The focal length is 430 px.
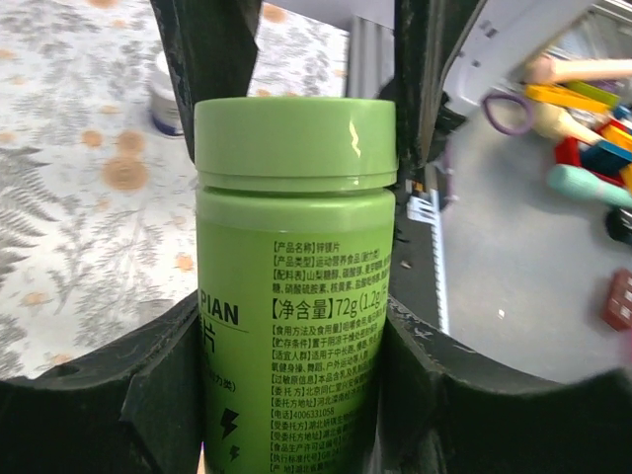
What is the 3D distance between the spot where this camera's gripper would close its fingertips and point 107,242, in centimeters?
31.6

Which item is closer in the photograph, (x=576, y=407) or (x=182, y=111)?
(x=576, y=407)

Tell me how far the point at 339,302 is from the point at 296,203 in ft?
0.08

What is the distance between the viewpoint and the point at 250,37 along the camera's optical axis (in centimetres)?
13.5

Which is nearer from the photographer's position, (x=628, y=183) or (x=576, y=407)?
(x=576, y=407)

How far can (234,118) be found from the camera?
0.08 m

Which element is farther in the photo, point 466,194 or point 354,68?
point 354,68

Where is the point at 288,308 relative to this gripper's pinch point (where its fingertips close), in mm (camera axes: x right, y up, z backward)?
(3, 5, 59)

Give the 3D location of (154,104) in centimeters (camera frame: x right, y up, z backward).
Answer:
(-17.1, 14.0, -44.2)

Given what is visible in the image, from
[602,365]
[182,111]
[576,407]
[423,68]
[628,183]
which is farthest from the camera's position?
[628,183]

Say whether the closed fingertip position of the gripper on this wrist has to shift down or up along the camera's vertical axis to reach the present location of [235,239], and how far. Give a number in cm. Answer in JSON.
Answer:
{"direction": "up", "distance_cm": 2.0}

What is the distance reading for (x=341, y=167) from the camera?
3.31 inches

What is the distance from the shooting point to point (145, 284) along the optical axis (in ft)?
1.29

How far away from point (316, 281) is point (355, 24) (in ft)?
2.34

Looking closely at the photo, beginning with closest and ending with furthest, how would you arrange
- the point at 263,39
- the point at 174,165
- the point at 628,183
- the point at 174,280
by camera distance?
the point at 174,280 → the point at 174,165 → the point at 263,39 → the point at 628,183

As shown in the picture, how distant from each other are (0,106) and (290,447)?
497 millimetres

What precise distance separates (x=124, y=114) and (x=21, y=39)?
0.15 m

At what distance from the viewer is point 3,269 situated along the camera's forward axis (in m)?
0.36

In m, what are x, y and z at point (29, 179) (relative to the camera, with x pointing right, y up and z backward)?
(-0.281, 0.057, -0.401)

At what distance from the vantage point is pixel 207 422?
4.36 inches

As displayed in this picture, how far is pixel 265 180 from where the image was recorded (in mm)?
83

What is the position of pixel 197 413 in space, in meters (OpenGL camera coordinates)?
(-0.032, -0.048, -0.112)

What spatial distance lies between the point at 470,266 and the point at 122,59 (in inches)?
19.62

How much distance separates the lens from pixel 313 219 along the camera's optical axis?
85 mm

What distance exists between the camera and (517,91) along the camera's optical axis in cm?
75.4

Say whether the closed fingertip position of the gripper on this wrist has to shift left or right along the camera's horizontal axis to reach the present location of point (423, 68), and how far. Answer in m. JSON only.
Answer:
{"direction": "right", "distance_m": 0.031}

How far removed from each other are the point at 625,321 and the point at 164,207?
578 mm
